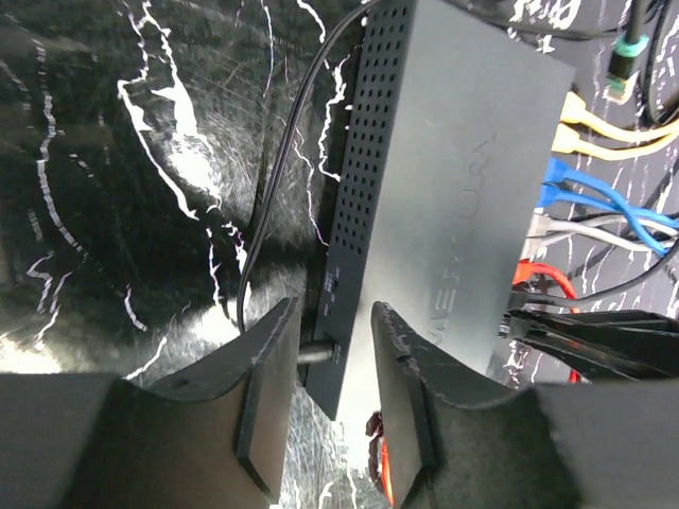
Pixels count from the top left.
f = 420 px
Of the surface at x=432, y=104 and the surface at x=143, y=118, the more distant from the viewpoint is the surface at x=432, y=104.
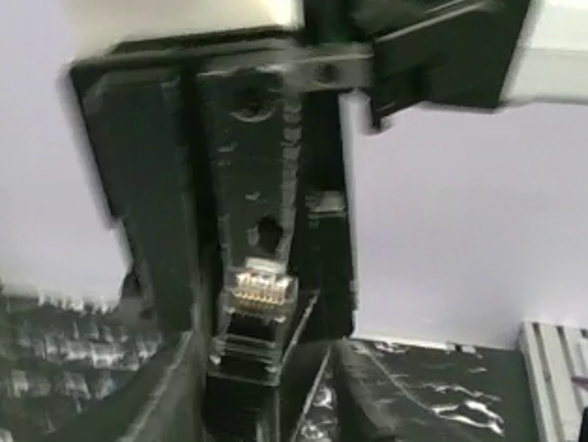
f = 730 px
Of the surface at x=90, y=302 and the surface at x=227, y=293, the more distant from the viewpoint is the surface at x=90, y=302.
